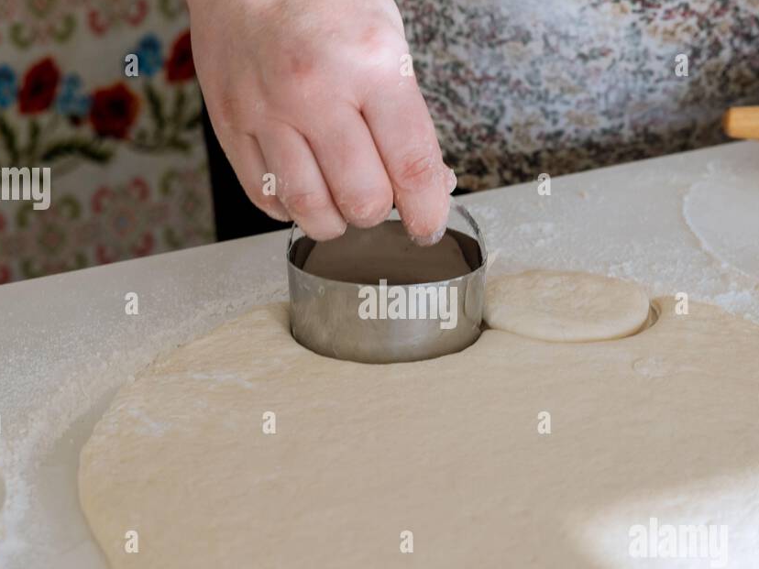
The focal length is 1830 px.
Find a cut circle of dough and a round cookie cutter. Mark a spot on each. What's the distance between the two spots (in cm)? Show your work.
Cut circle of dough: at (566, 306), depth ≈ 86.4 cm
Round cookie cutter: at (389, 301), depth ≈ 80.8 cm
Difference in the image plane ≈ 8.3 cm
Depth difference = 86.4 - 80.8 = 5.6 cm
Distance = √(difference in the image plane² + depth difference²) = √(8.3² + 5.6²) = 10.0 cm
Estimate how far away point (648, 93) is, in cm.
106.8
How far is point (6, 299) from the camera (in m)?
0.892
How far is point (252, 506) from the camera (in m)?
0.732
